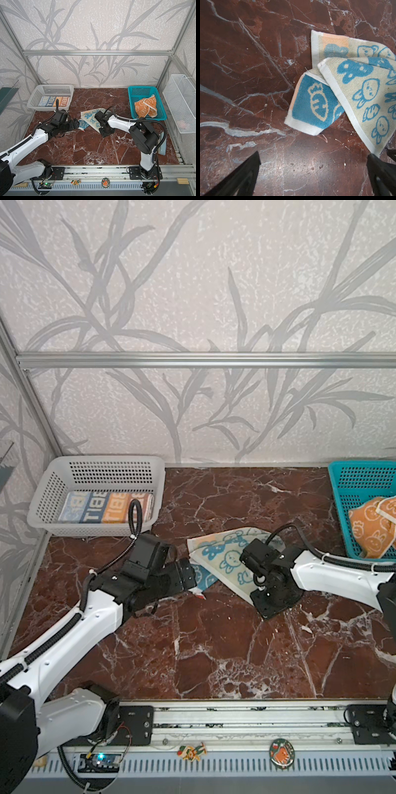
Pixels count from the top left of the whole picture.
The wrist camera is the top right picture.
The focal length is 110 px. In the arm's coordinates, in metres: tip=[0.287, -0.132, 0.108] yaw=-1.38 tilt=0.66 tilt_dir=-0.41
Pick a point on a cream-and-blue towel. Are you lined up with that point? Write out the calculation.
Cream-and-blue towel: pixel (368, 94)
Going straight down, the gripper lands at: (287, 133)
Offset right in the picture ≈ 0.160 m
Offset up in the picture ≈ 0.064 m
Picture right, in the arm's axes = (cos(yaw), sin(yaw)) = (cos(-1.38), sin(-1.38)) = (0.190, -0.982)
Picture up, in the arm's axes = (-sin(yaw), cos(yaw)) = (0.982, 0.190)
Move = offset right × picture right + offset up × picture up = 0.160 × (0.190, -0.982) + 0.064 × (0.982, 0.190) = (0.093, -0.145) m
Target = tip + move = (0.287, -0.132) + (0.093, -0.145) = (0.380, -0.277) m
Length of the move = √(0.093² + (-0.145)²) = 0.172 m
Lined up (within 0.02 m)? 0.172 ≥ 0.02, so no
